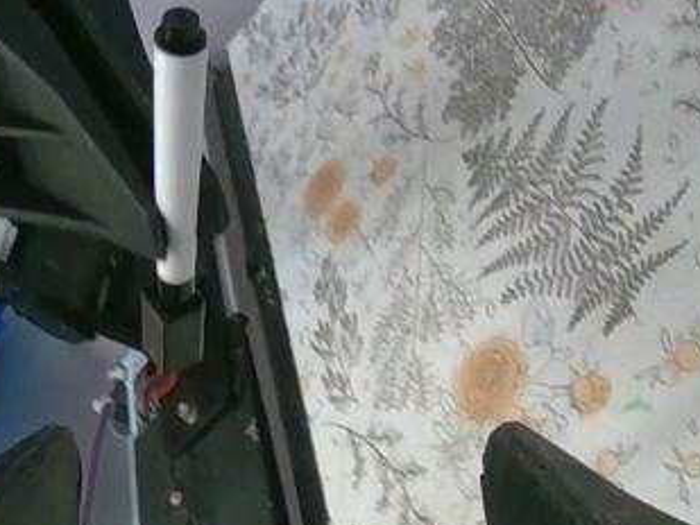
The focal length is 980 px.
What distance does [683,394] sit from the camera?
1.219ft

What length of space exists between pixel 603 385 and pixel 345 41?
1.173 feet

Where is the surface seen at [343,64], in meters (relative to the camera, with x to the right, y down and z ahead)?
(-0.006, -0.132, 0.669)

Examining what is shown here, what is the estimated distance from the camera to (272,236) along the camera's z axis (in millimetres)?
646

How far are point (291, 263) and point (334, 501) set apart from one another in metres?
0.175

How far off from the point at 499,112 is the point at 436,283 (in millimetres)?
97

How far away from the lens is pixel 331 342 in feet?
1.801

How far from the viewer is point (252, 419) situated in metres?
0.571

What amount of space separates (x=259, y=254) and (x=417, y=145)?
14.4 centimetres

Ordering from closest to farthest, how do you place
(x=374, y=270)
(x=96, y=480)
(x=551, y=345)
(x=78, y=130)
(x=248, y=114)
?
1. (x=78, y=130)
2. (x=551, y=345)
3. (x=374, y=270)
4. (x=96, y=480)
5. (x=248, y=114)

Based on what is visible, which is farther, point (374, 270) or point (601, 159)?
point (374, 270)

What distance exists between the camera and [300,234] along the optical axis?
621mm

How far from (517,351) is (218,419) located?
22.9 cm

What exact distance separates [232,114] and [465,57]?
0.262 metres

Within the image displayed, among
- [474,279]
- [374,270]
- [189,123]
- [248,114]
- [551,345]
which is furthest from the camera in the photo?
[248,114]

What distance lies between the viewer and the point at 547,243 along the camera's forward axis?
457 millimetres

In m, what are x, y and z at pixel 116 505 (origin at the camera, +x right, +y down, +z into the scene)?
(-0.161, 0.167, 0.655)

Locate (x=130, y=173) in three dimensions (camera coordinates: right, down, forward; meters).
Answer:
(-0.049, -0.019, 0.214)

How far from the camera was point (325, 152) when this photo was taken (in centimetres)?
63.8

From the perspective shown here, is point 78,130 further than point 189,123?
Yes

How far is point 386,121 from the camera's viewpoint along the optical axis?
0.600 meters

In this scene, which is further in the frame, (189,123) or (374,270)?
(374,270)

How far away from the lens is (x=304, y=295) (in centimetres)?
59.1
